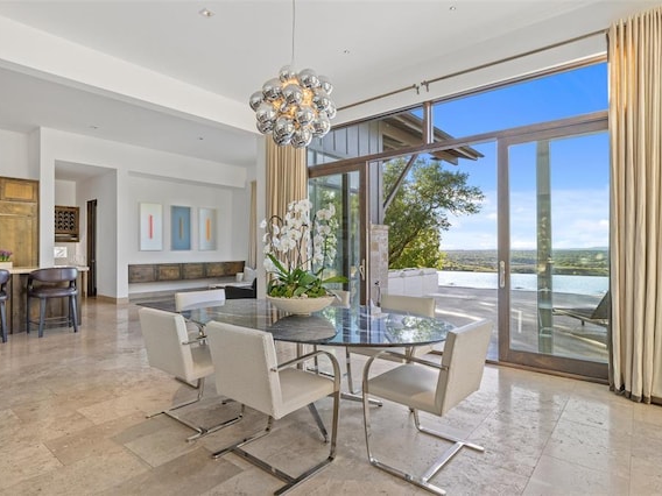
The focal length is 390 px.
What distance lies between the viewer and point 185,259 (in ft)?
32.7

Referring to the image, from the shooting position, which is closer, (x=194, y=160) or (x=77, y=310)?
(x=77, y=310)

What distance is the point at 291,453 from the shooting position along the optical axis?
2250mm

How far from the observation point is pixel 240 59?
420 centimetres

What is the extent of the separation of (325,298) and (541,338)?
2.39m

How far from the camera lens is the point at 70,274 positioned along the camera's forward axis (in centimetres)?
536

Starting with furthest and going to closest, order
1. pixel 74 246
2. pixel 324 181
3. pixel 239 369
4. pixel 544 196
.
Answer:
pixel 74 246, pixel 324 181, pixel 544 196, pixel 239 369

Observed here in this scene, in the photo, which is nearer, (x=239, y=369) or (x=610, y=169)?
(x=239, y=369)

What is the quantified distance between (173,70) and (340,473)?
442 cm

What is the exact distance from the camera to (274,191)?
5.65 metres

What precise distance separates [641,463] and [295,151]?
15.4 feet

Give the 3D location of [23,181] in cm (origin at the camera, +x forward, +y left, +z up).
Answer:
(660, 524, 114)

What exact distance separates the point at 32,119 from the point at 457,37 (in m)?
6.52

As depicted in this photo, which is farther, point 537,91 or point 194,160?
point 194,160

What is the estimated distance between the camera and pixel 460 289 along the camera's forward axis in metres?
10.2

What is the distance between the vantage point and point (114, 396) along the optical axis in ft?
10.2

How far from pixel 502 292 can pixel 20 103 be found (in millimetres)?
6851

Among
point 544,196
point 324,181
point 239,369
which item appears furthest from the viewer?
point 324,181

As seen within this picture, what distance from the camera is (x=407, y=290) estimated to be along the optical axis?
25.6ft

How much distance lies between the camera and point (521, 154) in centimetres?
381

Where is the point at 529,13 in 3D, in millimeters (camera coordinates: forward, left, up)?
(3442, -1746, 2064)

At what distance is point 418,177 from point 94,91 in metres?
7.94

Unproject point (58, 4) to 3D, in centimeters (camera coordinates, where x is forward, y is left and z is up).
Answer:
(324, 228, 204)
